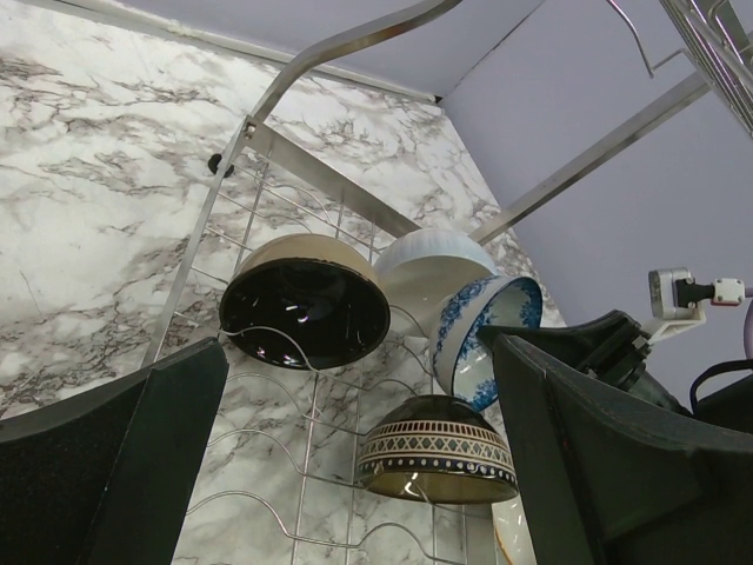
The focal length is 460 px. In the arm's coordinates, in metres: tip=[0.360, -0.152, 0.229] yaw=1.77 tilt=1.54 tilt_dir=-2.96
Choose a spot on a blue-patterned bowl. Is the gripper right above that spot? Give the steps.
Blue-patterned bowl: pixel (451, 367)
Going straight down, the gripper lands at: (147, 486)
Error right in the picture ≈ 0.150 m
Error up in the picture ≈ 0.081 m
Picture right, in the arm's axes = (cos(yaw), sin(yaw)) = (cos(1.77), sin(1.77)) = (-0.198, 0.980)
Picture up, in the arm's axes = (-sin(yaw), cos(yaw)) = (-0.980, -0.198)
Move = error right · picture right + error up · picture up = 0.150 · (-0.198, 0.980) + 0.081 · (-0.980, -0.198) = (-0.109, 0.131) m
New position = tip + move = (0.360, -0.152) + (-0.109, 0.131) = (0.251, -0.021) m
Distance to move = √((-0.109)² + 0.131²) = 0.170 m
Lined up (within 0.02 m)? 0.170 ≥ 0.02, so no
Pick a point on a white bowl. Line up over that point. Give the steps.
White bowl: pixel (430, 264)
Going straight down, the gripper lands at: (147, 486)
Error right in the picture ≈ 0.135 m
Error up in the picture ≈ 0.169 m
Picture right, in the arm's axes = (cos(yaw), sin(yaw)) = (cos(1.77), sin(1.77)) = (-0.198, 0.980)
Picture up, in the arm's axes = (-sin(yaw), cos(yaw)) = (-0.980, -0.198)
Move = error right · picture right + error up · picture up = 0.135 · (-0.198, 0.980) + 0.169 · (-0.980, -0.198) = (-0.192, 0.099) m
New position = tip + move = (0.360, -0.152) + (-0.192, 0.099) = (0.168, -0.053) m
Distance to move = √((-0.192)² + 0.099²) = 0.216 m
Already lined up (within 0.02 m)? 0.216 ≥ 0.02, so no
